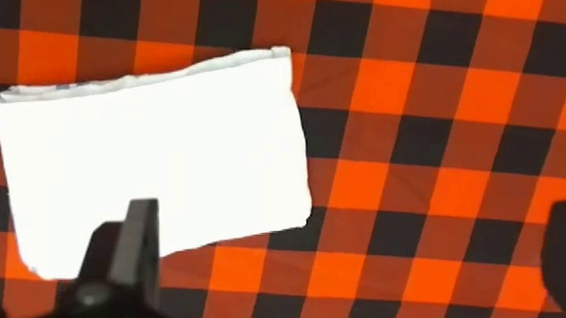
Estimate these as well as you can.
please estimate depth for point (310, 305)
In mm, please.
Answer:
Somewhere near 589 millimeters.
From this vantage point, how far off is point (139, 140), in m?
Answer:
I'd estimate 0.513 meters.
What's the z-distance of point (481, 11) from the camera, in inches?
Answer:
About 20.3 inches from the camera.
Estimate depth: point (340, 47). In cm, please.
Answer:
Around 51.1 centimeters.
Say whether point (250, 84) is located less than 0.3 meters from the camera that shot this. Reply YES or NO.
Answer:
NO
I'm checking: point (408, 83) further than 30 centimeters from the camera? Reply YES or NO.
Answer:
YES
